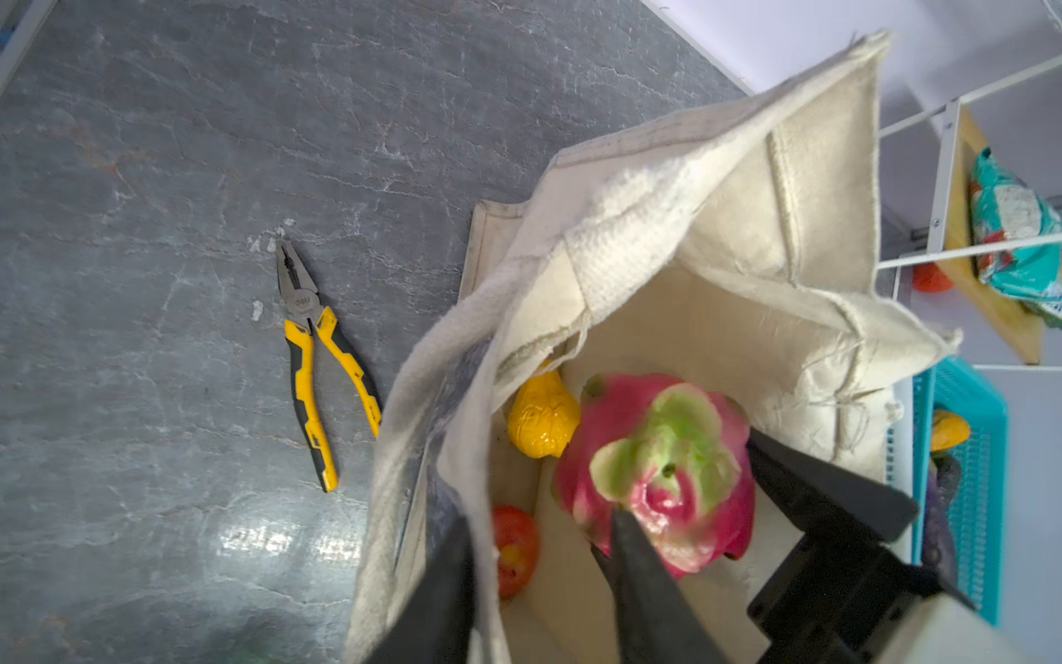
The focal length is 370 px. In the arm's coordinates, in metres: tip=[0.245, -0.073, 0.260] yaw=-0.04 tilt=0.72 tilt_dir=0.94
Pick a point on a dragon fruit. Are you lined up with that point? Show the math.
Dragon fruit: pixel (654, 455)
Going straight down, the gripper lands at: (402, 422)
Offset right in the image ≈ 0.062 m
Offset up in the image ≈ 0.010 m (measured parallel to the ground, though from here the point appears below the landing spot)
Image right, in the arm's axes = (cos(yaw), sin(yaw)) = (cos(-0.04), sin(-0.04)) = (0.999, -0.040)
Image up, in the arm's axes = (-sin(yaw), cos(yaw)) = (0.040, 0.999)
Move = offset right * image right + offset up * image up = 0.062 * (0.999, -0.040) + 0.010 * (0.040, 0.999) = (0.062, 0.008) m
Goal = tip + move = (0.245, -0.073) + (0.062, 0.008) = (0.307, -0.065) m
Length of the move = sqrt(0.062^2 + 0.008^2) = 0.063 m
Lined up (within 0.02 m)? 0.063 >= 0.02, so no
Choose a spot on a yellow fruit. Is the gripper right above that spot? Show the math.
Yellow fruit: pixel (543, 416)
Going straight down, the gripper lands at: (402, 422)
Offset right in the image ≈ 0.102 m
Offset up in the image ≈ 0.006 m
Image right, in the arm's axes = (cos(yaw), sin(yaw)) = (cos(-0.04), sin(-0.04)) = (0.999, -0.040)
Image up, in the arm's axes = (-sin(yaw), cos(yaw)) = (0.040, 0.999)
Move = offset right * image right + offset up * image up = 0.102 * (0.999, -0.040) + 0.006 * (0.040, 0.999) = (0.102, 0.002) m
Goal = tip + move = (0.245, -0.073) + (0.102, 0.002) = (0.347, -0.071) m
Length of the move = sqrt(0.102^2 + 0.002^2) = 0.102 m
Lined up (within 0.02 m)? 0.102 >= 0.02, so no
